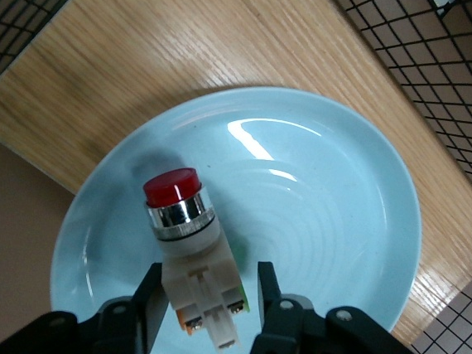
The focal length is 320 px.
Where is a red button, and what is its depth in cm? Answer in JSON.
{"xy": [175, 186], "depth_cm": 12.6}
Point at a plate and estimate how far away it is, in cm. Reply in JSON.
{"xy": [310, 188], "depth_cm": 17.1}
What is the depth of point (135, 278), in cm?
15.9
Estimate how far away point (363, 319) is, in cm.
10.5
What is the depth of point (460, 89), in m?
0.145
